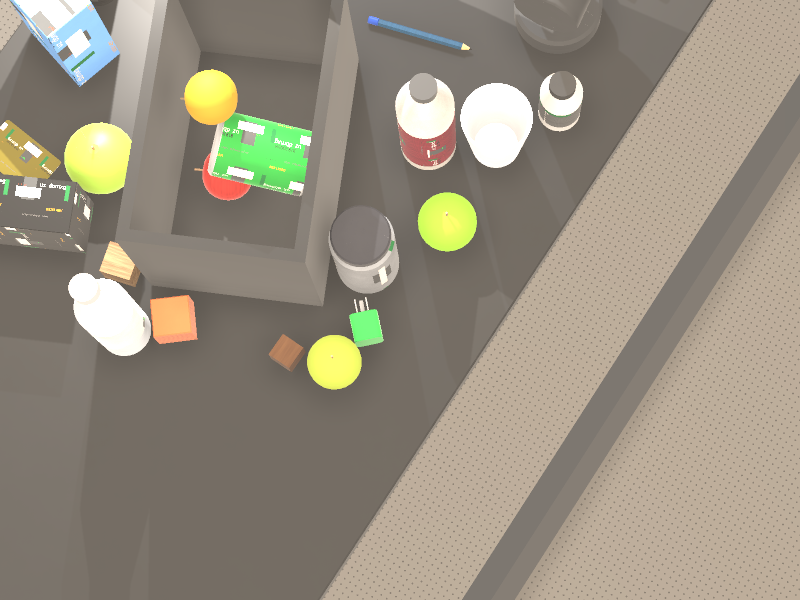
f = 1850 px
Say how far the pencil at [417, 33] is from the charger at [365, 326].
=> approximately 36 centimeters
Which is closer to the camera if you compare the point at [761, 297] and the bottle at [426, 122]?
=> the bottle at [426, 122]
Could you check if the pencil at [417, 33] is closer to the camera than 500 centimeters?
=> yes
In this picture, how far from the camera is the block at [119, 266]?
=> approximately 210 centimeters
Depth estimate for the point at [218, 205], please.
=> approximately 215 centimeters
depth of the charger at [365, 326]
=> approximately 207 centimeters
What's the spatial distance between the bottle at [426, 122] and the block at [119, 266]?
=> approximately 39 centimeters
